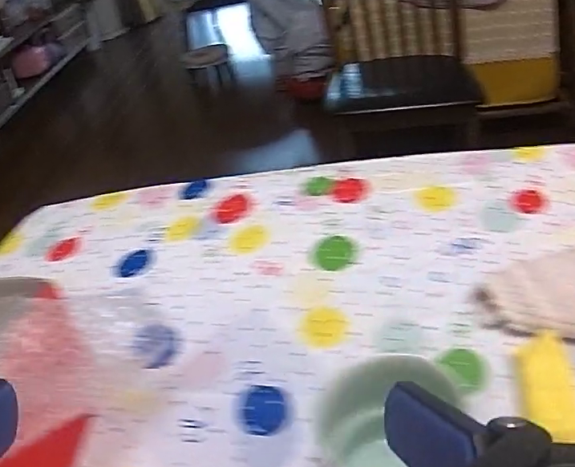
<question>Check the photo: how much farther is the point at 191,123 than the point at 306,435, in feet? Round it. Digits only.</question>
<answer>8</answer>
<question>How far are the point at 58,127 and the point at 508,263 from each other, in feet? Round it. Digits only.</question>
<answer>10</answer>
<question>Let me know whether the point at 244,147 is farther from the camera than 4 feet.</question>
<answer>Yes.</answer>
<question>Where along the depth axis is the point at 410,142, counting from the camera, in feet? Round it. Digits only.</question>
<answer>6</answer>
